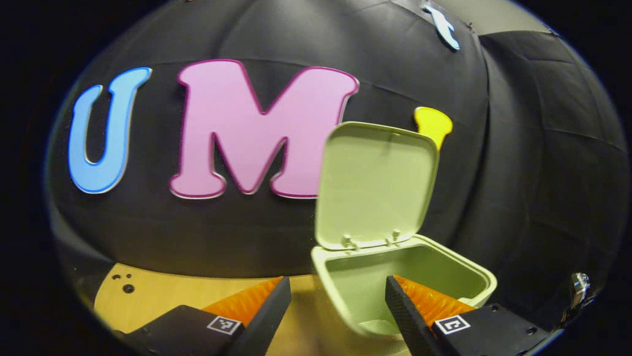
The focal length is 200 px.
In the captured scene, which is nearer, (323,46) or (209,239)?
(323,46)

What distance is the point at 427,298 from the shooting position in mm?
88

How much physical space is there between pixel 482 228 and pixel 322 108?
1.854 feet

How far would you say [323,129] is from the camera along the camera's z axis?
0.37 metres

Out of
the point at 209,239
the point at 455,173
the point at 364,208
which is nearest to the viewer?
the point at 364,208

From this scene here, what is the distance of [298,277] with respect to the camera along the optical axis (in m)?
0.51

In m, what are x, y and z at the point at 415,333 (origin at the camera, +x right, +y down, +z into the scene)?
(0.050, 0.091, 0.060)

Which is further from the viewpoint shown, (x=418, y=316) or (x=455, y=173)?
(x=455, y=173)

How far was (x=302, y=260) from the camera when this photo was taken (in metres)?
0.46

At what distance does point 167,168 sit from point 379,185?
392 mm

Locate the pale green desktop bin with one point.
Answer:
[334,260]

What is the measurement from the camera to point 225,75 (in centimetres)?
29.9

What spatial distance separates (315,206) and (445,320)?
36.7cm

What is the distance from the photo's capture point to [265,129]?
348 mm

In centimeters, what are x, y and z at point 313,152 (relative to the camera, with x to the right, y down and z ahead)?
(-0.5, -5.7, 38.1)

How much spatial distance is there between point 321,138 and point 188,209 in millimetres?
324

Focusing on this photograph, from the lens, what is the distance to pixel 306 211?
16.33 inches

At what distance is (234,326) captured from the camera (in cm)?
6.1
